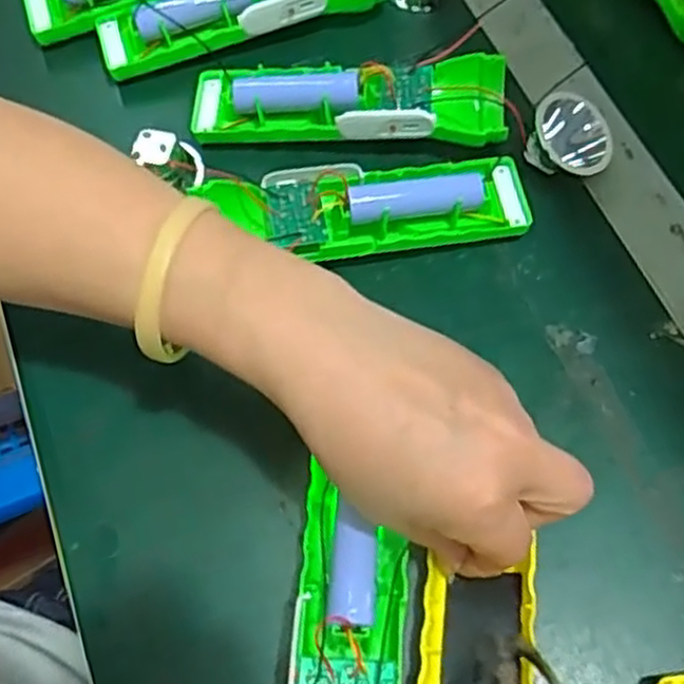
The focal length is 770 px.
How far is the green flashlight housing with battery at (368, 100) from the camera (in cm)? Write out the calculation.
Endpoints: (194, 98), (505, 98)
Actual span ≈ 16.5 cm
Span in the image = 505 - 194 = 311 px
Distance from the camera = focal length * actual span / span in the image = 770 * 16.5 / 311 = 40.9 cm
